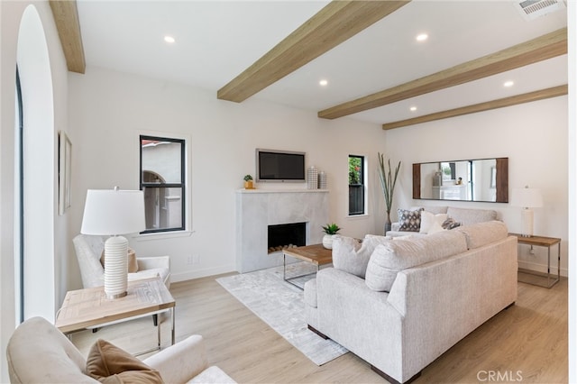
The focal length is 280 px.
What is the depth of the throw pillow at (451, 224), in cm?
480.5
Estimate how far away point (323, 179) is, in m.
5.438
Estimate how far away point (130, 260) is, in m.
2.913
